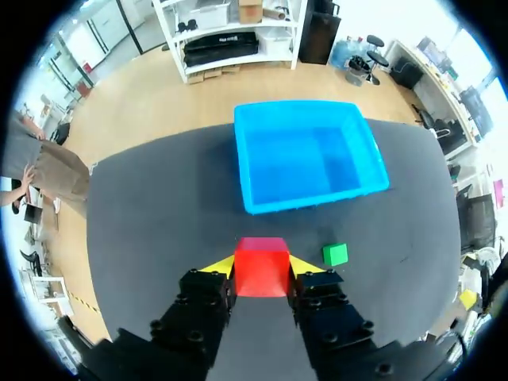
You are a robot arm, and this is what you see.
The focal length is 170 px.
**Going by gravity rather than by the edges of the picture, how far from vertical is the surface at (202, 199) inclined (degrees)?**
90

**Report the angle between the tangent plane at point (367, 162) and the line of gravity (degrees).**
1

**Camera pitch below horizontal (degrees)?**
73

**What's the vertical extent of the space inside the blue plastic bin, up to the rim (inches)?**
2.8

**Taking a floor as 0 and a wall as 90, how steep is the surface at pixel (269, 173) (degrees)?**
3

